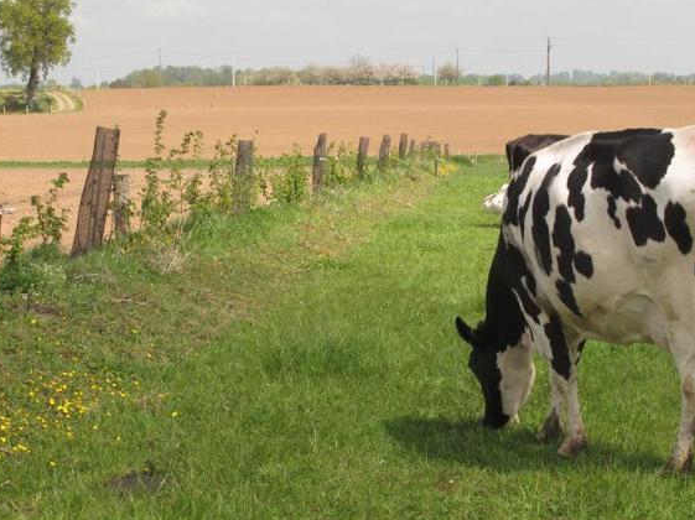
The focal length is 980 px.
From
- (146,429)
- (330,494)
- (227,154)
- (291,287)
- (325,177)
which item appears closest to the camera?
(330,494)

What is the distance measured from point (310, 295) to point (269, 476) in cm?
525

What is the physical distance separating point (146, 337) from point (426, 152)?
29441 mm

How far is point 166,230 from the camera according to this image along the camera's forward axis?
38.7ft

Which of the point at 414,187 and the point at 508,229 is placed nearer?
the point at 508,229

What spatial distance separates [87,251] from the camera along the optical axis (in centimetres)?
1048

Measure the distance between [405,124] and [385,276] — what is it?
5553 centimetres

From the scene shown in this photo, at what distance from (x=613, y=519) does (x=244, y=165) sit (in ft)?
34.5

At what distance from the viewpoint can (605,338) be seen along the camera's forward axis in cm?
614

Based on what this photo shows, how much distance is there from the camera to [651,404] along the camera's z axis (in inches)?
275

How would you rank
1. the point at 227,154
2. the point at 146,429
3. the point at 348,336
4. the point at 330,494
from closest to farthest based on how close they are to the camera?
the point at 330,494 → the point at 146,429 → the point at 348,336 → the point at 227,154

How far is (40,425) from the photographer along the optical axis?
20.6ft

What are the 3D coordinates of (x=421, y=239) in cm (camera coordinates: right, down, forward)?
(116, -32, 1538)

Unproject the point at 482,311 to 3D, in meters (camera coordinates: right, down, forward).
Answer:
(1.39, 0.53, 10.18)

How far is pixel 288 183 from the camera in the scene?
55.4 feet

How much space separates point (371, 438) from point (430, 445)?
1.25ft

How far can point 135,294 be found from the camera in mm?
9216

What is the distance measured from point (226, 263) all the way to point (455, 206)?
10.6 metres

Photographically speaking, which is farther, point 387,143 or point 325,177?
point 387,143

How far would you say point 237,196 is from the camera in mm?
14441

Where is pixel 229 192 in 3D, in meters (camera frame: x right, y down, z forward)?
(-1.73, -0.99, 14.38)

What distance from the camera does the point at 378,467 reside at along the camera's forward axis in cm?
578

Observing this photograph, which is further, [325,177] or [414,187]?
[414,187]
